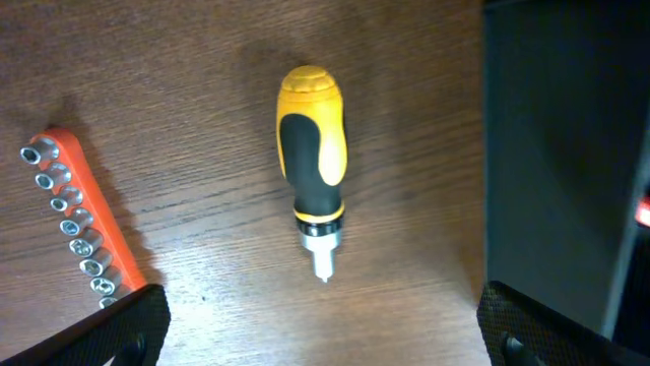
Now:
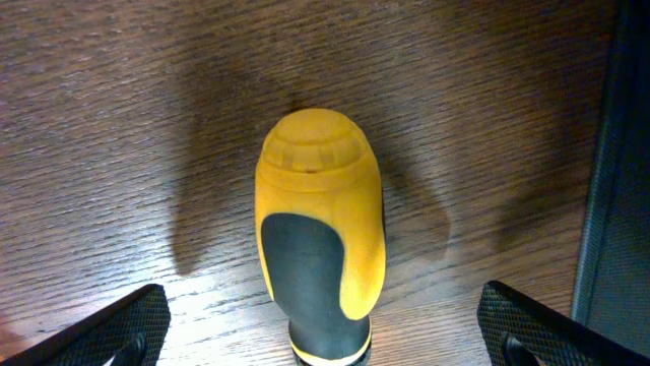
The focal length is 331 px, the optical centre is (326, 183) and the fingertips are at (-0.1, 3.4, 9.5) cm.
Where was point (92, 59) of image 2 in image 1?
[194, 40]
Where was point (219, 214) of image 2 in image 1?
[255, 134]
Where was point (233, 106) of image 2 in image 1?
[267, 67]
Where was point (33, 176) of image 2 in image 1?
[154, 106]
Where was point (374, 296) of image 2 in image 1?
[339, 170]
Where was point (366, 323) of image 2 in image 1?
[337, 191]
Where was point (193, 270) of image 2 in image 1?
[238, 171]
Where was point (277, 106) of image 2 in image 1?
[291, 67]
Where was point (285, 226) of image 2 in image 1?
[291, 120]
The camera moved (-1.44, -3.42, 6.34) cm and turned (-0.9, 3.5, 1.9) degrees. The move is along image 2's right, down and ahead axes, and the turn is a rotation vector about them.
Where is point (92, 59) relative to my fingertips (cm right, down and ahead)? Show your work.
In image 1: (194, 40)
Lens distortion: small
Corrected for the turn = (194, 40) rotated by (0.9, -3.5, -1.9) degrees = (164, 35)
Parallax in x = 164 − 92 = 72 px
Pixels from centre = 164 − 326 = -162 px
Depth = (focal length × move right − pixels from centre × move ahead) / parallax = (331 × (-1.44) − (-162) × 6.34) / 72 = (-476.64 − (-1027.08)) / 72 = 550.44 / 72 = 7.6 cm
Right of the camera = (x − centre x) × depth / focal length = (92 − 326) × 7.6 / 331 = -5.4 cm
Down from the camera = (y − centre y) × depth / focal length = (59 − 183) × 7.6 / 331 = -2.8 cm
From the fingertips = (right, down, depth) − fingertips = (-5.4, -2.8, 7.6) − (-0.1, 3.4, 9.5) = (-5.3, -6.2, -1.9) cm
If I closed now, would that point be between the fingertips? no
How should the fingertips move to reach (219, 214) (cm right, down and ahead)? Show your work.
In image 1: (255, 134)
Lens distortion: small
Corrected for the turn = (255, 134) rotated by (0.9, -3.5, -1.9) degrees = (232, 131)
Parallax in y = 131 − 214 = -83 px
Pixels from centre = 131 − 183 = -52 px
Depth = (focal length × move down − pixels from centre × move ahead) / parallax = (331 × (-3.42) − (-52) × 6.34) / (-83) = (-1132.02 − (-329.68)) / (-83) = -802.34 / (-83) = 9.7 cm
Right of the camera = (x − centre x) × depth / focal length = (219 − 326) × 9.7 / 331 = -3.1 cm
Down from the camera = (y − centre y) × depth / focal length = (214 − 183) × 9.7 / 331 = 0.9 cm
From the fingertips = (right, down, depth) − fingertips = (-3.1, 0.9, 9.7) − (-0.1, 3.4, 9.5) = (-3.0, -2.5, 0.2) cm
If I closed now, would that point be between the fingertips? no
